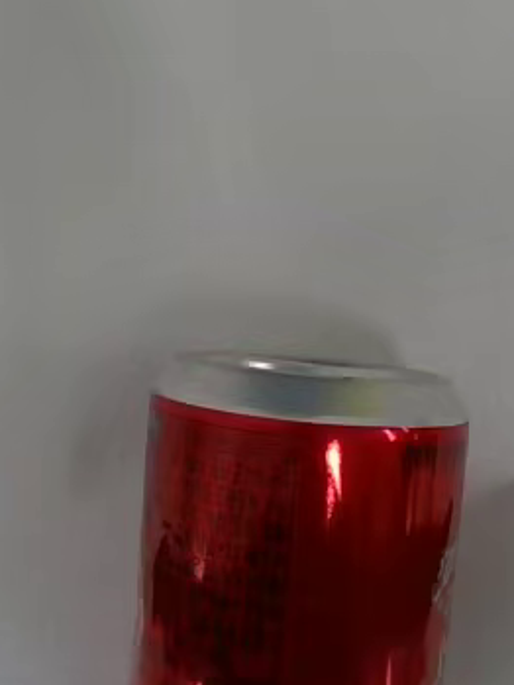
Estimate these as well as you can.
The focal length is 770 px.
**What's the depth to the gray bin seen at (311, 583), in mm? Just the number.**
no gray bin in this image

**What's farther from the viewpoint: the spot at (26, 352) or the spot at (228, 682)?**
spot at (26, 352)

